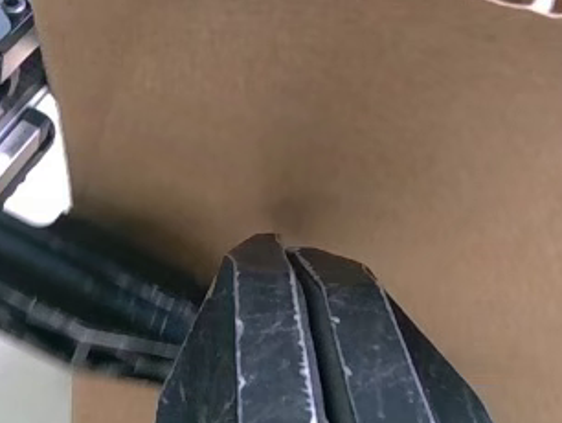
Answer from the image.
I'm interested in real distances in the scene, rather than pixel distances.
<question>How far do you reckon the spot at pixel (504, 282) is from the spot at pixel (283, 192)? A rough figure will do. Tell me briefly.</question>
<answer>Roughly 3 centimetres in a straight line.</answer>
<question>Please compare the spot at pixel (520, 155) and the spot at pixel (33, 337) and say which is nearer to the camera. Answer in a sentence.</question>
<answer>That would be the spot at pixel (520, 155).</answer>
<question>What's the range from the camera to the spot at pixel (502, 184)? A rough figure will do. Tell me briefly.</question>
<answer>9 centimetres.</answer>
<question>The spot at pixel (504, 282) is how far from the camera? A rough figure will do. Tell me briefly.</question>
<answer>Looks like 10 centimetres.</answer>
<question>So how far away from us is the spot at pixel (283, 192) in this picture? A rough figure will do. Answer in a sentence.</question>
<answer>That's 10 centimetres.</answer>
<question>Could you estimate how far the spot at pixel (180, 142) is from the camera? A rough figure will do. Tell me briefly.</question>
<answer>10 centimetres, roughly.</answer>
